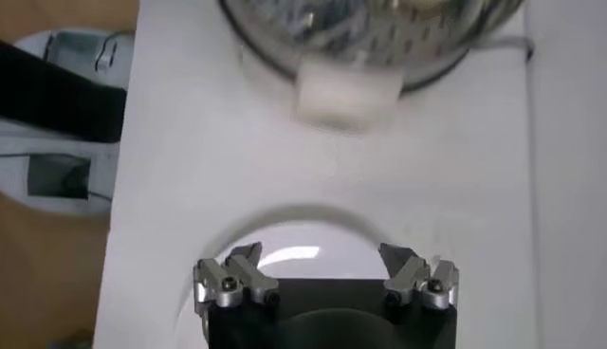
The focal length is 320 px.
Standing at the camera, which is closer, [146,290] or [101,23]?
[146,290]

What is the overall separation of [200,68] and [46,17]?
4.243 feet

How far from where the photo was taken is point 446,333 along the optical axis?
0.135 meters

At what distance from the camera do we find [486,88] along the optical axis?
0.467 metres

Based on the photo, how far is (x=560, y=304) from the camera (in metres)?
0.422

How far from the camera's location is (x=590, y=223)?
385 mm

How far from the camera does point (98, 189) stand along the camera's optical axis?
36.30 inches

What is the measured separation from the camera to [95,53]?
3.390 ft

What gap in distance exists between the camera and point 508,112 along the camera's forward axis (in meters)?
0.467

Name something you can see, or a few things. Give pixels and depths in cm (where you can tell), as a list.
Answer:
- plate (295,242): 40.7 cm
- steamer (285,43)

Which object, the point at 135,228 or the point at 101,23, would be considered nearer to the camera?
the point at 135,228

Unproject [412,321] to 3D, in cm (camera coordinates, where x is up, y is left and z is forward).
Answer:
(-6.3, -4.6, 13.7)

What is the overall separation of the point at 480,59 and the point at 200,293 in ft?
1.656

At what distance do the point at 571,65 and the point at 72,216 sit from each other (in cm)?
147.6

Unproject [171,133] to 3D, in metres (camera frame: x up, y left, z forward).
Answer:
(0.060, 0.181, 0.418)

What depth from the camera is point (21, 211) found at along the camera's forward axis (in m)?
1.160

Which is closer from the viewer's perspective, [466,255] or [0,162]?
[466,255]

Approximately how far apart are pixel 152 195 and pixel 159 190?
12 mm
